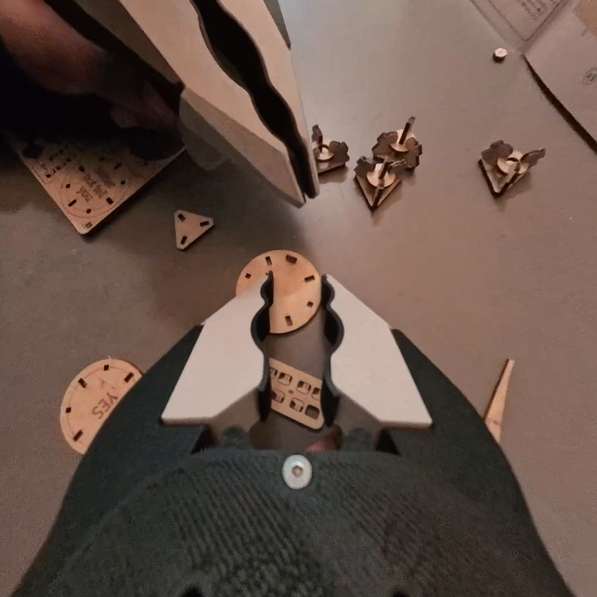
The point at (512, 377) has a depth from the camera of 14 centimetres.
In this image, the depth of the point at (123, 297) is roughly 16 centimetres.
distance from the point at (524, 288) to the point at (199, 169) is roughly 23 centimetres
